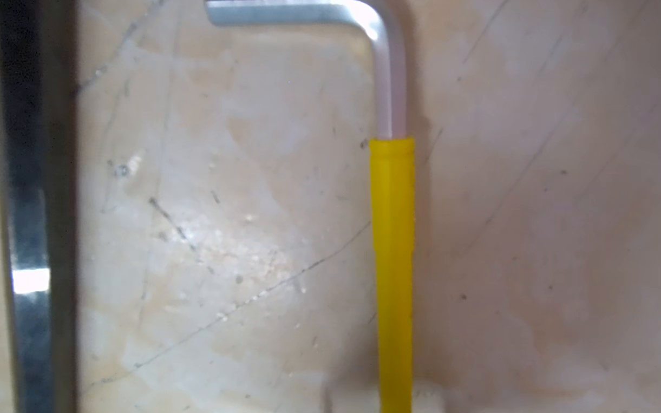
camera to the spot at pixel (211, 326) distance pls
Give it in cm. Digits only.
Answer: 9.7
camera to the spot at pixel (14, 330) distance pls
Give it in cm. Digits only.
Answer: 9.3
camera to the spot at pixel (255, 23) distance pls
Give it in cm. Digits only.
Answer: 7.8
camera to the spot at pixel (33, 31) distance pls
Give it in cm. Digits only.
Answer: 7.9
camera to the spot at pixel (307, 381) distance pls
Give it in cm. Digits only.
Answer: 9.8
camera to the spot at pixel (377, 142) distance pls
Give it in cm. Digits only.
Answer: 7.5
